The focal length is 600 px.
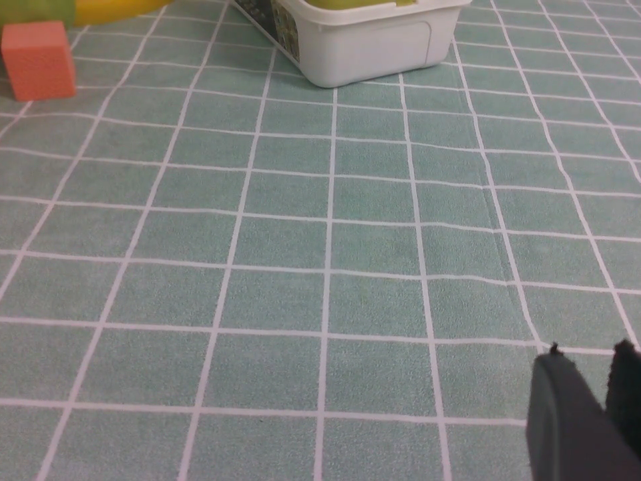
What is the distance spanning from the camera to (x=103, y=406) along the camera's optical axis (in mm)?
237

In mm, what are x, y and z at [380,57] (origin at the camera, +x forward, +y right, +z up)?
(434, 43, 130)

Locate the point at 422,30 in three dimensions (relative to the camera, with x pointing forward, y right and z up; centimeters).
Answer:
(43.5, 7.4, 15.1)

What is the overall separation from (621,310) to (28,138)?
0.34 metres

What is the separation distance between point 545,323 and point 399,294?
69 millimetres

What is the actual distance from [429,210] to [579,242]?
0.08 metres

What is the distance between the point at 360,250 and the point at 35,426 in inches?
6.38

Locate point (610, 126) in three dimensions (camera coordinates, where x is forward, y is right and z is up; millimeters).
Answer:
(420, 204, 80)

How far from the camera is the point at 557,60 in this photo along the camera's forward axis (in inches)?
19.48

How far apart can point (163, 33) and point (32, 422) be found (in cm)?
34.0

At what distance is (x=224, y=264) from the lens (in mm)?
298

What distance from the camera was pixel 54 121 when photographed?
0.38 m

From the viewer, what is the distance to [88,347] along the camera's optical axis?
258mm

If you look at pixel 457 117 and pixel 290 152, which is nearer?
pixel 290 152

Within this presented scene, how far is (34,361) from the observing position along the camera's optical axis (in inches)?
9.91

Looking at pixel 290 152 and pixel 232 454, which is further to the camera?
pixel 290 152

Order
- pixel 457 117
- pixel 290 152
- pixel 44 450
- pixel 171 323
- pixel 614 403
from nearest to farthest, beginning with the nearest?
pixel 614 403 < pixel 44 450 < pixel 171 323 < pixel 290 152 < pixel 457 117

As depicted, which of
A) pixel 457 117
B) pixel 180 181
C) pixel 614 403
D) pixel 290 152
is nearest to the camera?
pixel 614 403

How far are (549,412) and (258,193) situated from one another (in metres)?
0.27

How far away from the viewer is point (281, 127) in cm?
39.3

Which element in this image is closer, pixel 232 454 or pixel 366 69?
pixel 232 454

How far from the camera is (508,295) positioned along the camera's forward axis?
292mm

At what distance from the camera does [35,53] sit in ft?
1.23
